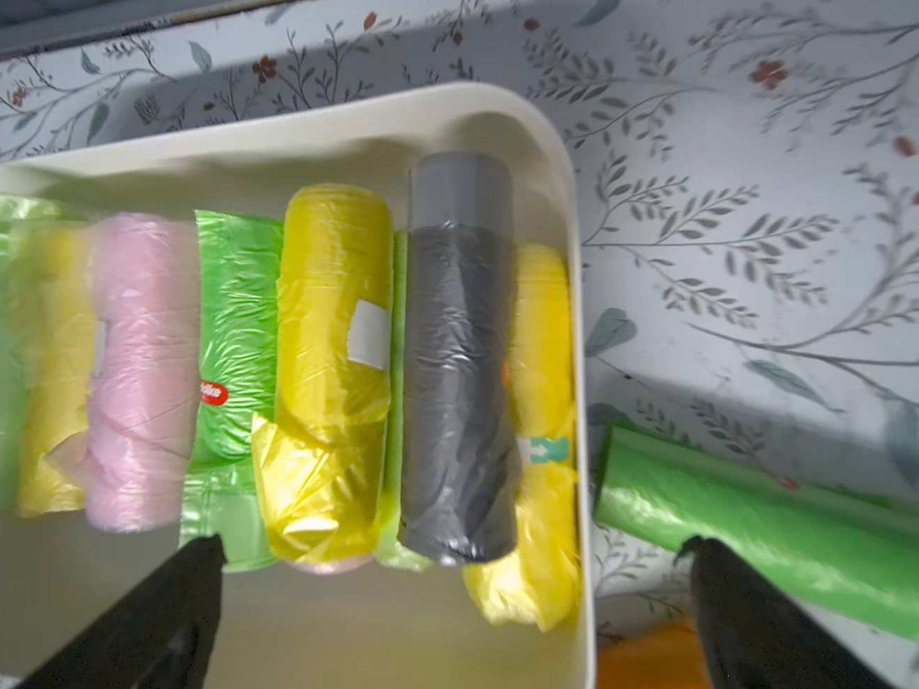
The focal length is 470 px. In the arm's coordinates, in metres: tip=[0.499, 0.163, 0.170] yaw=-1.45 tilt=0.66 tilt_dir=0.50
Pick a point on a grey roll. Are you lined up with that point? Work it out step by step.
Grey roll: at (459, 395)
Going straight down, the gripper lands at: (533, 465)
Error right in the image: about -0.022 m
Error up in the image: about 0.028 m
Image right, in the arm's axes = (cos(yaw), sin(yaw)) = (cos(-1.45), sin(-1.45)) = (0.121, -0.993)
Image up, in the arm's axes = (-sin(yaw), cos(yaw)) = (0.993, 0.121)
Move = error right * image right + error up * image up = -0.022 * (0.121, -0.993) + 0.028 * (0.993, 0.121) = (0.025, 0.025) m
Target = tip + move = (0.499, 0.163) + (0.025, 0.025) = (0.524, 0.188) m
Length of the move = sqrt(0.025^2 + 0.025^2) = 0.035 m
Lined up (within 0.02 m)? 0.035 >= 0.02, so no
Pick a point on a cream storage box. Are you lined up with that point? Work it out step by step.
Cream storage box: at (273, 136)
Going straight down, the gripper lands at: (533, 465)
Error right in the image: about -0.122 m
Error up in the image: about 0.142 m
Image right, in the arm's axes = (cos(yaw), sin(yaw)) = (cos(-1.45), sin(-1.45)) = (0.121, -0.993)
Image up, in the arm's axes = (-sin(yaw), cos(yaw)) = (0.993, 0.121)
Move = error right * image right + error up * image up = -0.122 * (0.121, -0.993) + 0.142 * (0.993, 0.121) = (0.126, 0.138) m
Target = tip + move = (0.499, 0.163) + (0.126, 0.138) = (0.625, 0.301) m
Length of the move = sqrt(0.126^2 + 0.138^2) = 0.187 m
Lined up (within 0.02 m)? 0.187 >= 0.02, so no
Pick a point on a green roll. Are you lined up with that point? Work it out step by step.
Green roll: at (813, 555)
Going straight down, the gripper lands at: (533, 465)
Error right in the image: about 0.106 m
Error up in the image: about -0.029 m
Image right, in the arm's axes = (cos(yaw), sin(yaw)) = (cos(-1.45), sin(-1.45)) = (0.121, -0.993)
Image up, in the arm's axes = (-sin(yaw), cos(yaw)) = (0.993, 0.121)
Move = error right * image right + error up * image up = 0.106 * (0.121, -0.993) + (-0.029) * (0.993, 0.121) = (-0.016, -0.109) m
Target = tip + move = (0.499, 0.163) + (-0.016, -0.109) = (0.483, 0.054) m
Length of the move = sqrt((-0.016)^2 + (-0.109)^2) = 0.110 m
Lined up (within 0.02 m)? 0.110 >= 0.02, so no
